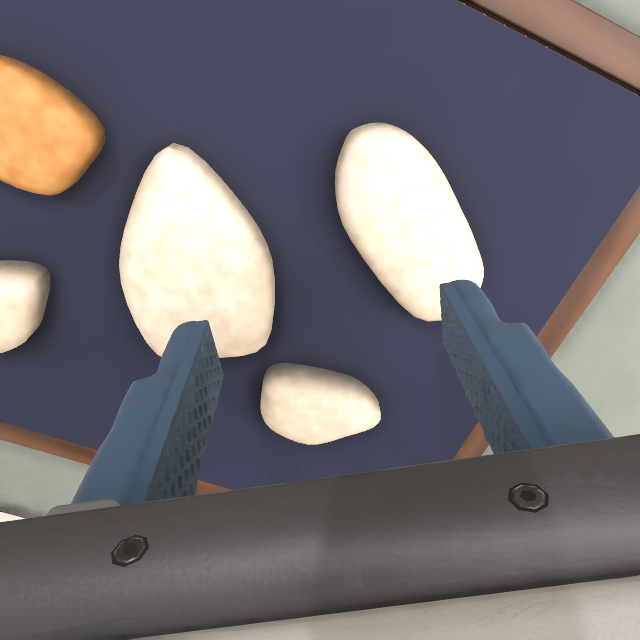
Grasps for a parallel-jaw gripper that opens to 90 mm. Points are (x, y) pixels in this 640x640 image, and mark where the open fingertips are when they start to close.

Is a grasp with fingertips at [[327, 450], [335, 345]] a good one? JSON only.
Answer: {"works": true}

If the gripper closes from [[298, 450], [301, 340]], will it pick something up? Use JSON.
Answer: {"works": true}

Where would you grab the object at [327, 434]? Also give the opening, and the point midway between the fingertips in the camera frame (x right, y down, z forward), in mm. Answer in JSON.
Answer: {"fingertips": [[314, 448], [327, 346]], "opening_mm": 53, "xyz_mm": [0, 34, 237]}

